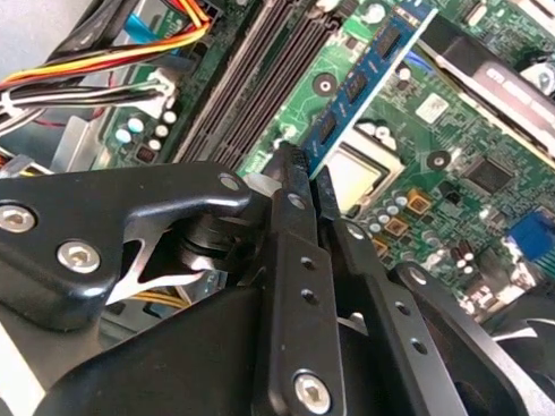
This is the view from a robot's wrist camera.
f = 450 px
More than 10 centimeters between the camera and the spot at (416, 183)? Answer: Yes
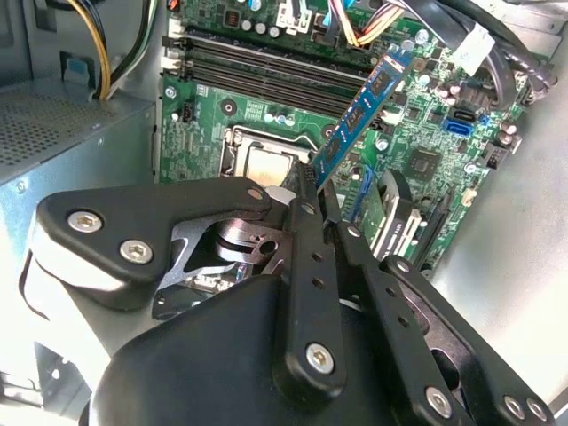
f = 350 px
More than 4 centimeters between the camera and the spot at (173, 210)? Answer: Yes
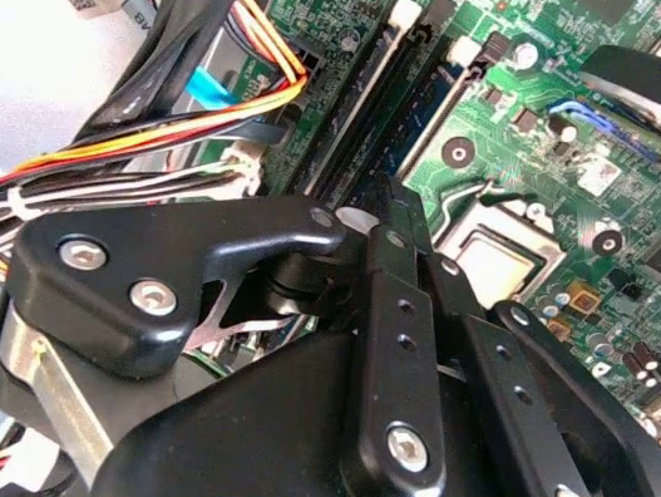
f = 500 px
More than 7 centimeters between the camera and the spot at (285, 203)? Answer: Yes
